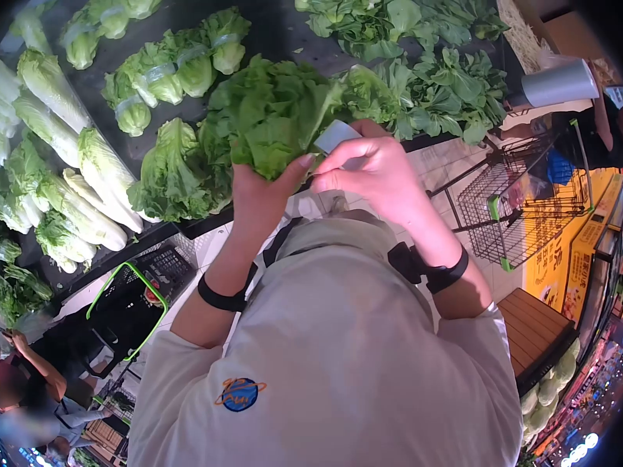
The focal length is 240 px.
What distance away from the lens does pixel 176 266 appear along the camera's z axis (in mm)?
1342

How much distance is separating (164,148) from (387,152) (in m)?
0.432

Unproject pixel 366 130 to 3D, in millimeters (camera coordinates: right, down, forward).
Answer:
(64, -118, 254)

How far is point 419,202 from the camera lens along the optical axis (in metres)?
0.221

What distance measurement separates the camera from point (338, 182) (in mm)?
249

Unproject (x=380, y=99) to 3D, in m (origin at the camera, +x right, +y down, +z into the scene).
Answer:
(0.149, -0.283, 0.437)

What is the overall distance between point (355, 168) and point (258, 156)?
0.355 ft

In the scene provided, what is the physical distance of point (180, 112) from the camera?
0.455 meters

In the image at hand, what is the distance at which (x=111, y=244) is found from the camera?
1.933 ft

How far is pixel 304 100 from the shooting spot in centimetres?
23.1

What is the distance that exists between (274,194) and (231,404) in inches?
9.17

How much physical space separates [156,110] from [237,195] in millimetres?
425

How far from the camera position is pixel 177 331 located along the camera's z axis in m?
0.302

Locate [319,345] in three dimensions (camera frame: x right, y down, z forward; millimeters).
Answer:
(10, 118, 235)

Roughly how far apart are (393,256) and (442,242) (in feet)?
0.309

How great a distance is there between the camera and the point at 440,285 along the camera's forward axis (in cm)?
27.7

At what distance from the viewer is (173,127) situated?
0.418 m

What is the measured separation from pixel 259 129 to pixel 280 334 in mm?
230
